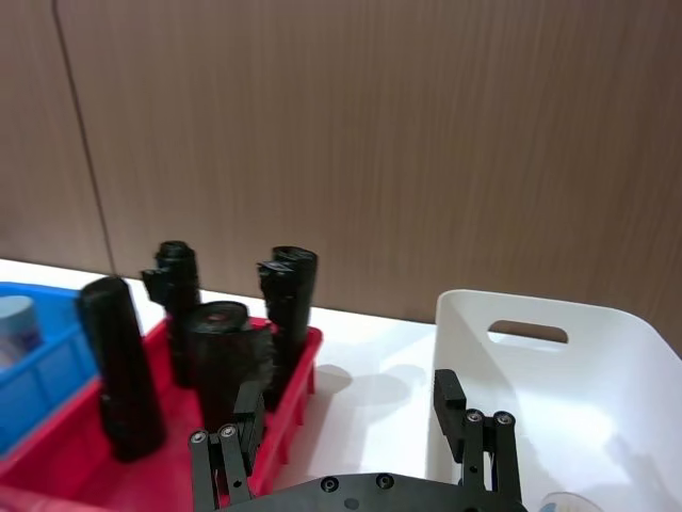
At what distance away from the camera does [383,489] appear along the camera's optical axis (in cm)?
11.1

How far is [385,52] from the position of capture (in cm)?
47.9

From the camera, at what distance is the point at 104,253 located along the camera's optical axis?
69.4cm

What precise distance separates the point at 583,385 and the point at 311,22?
19.74 inches

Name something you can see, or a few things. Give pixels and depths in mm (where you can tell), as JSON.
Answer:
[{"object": "white box", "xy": [607, 373], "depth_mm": 421}, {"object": "pale blue lid", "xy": [565, 504]}]

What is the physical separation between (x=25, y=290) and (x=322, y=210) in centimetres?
38.3

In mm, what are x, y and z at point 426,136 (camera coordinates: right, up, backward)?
(105, 145, -502)

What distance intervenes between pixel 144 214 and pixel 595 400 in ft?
2.108

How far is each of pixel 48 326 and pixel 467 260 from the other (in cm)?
54.3

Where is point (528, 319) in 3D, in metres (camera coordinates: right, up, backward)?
(0.196, -0.065, -0.433)

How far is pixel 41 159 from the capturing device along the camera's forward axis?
651 mm

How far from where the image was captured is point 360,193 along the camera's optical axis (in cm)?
55.1

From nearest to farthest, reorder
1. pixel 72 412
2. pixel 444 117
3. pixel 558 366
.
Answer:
1. pixel 72 412
2. pixel 558 366
3. pixel 444 117

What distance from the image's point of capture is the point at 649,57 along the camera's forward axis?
0.420 meters

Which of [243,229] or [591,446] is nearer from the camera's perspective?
[591,446]

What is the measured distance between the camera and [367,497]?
109 millimetres

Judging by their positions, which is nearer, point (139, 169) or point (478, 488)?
point (478, 488)

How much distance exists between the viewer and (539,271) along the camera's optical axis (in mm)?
532
